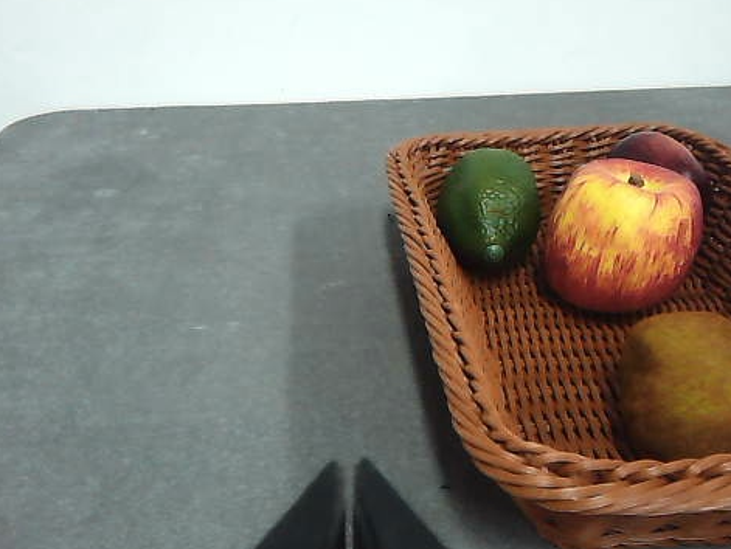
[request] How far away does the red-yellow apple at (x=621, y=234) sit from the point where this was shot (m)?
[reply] 0.318
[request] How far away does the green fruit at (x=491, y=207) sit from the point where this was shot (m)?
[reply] 0.365
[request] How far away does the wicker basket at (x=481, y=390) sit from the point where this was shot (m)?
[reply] 0.225
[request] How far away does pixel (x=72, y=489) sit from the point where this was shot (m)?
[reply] 0.269
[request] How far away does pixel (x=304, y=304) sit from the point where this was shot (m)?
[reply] 0.383
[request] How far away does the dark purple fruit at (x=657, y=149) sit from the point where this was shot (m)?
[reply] 0.378
